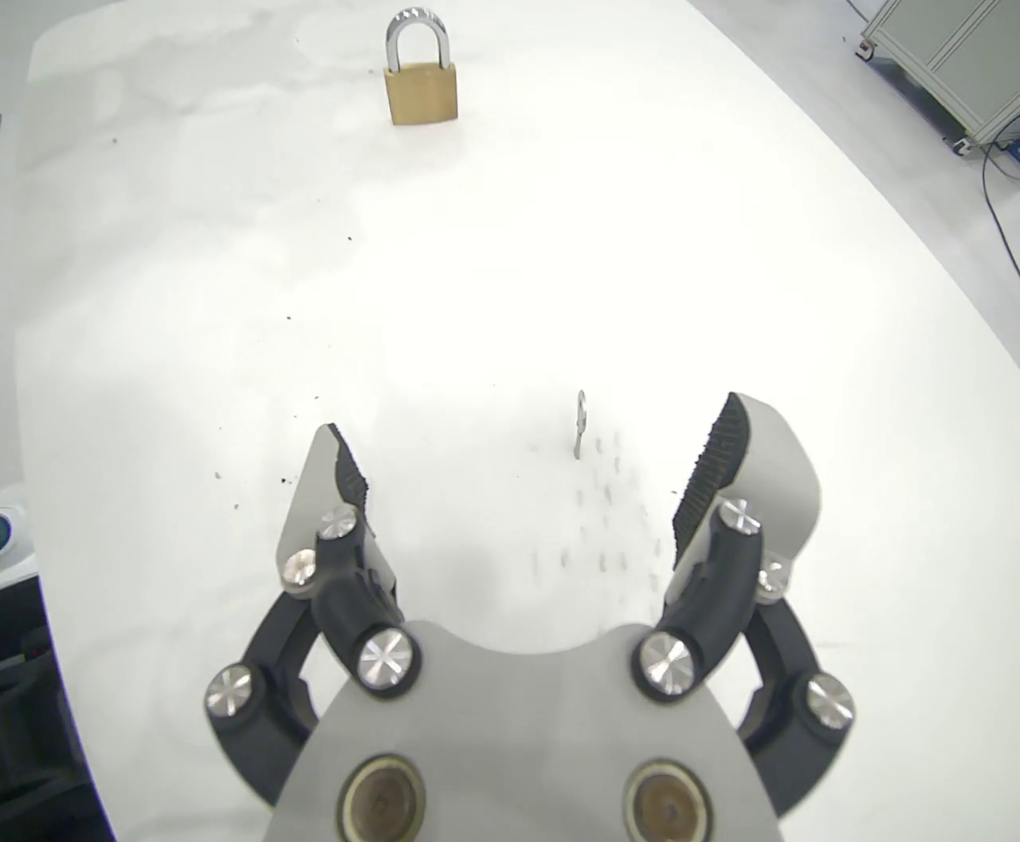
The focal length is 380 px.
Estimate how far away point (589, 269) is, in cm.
22.3
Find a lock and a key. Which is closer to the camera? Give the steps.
Lock: at (423, 90), depth ≈ 23.7 cm
Key: at (579, 422), depth ≈ 18.4 cm
Depths: 18.4 < 23.7
Closer to the camera: key
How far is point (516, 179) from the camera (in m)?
0.24
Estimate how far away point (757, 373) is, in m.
0.21
